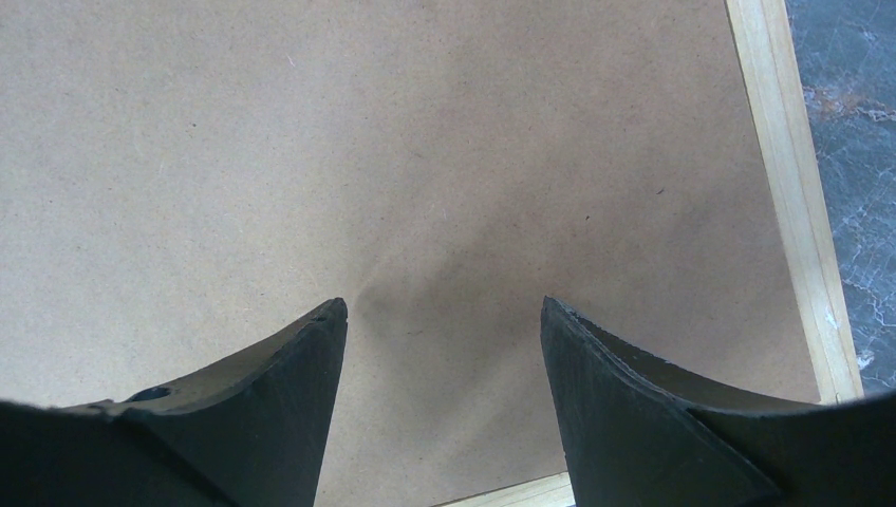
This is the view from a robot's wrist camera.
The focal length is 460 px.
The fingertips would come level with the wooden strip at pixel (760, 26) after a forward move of 6.2 cm.
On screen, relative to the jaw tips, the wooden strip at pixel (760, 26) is higher.
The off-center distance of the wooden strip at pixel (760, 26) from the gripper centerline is 9.8 cm to the right.
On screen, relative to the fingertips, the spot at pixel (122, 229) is higher.
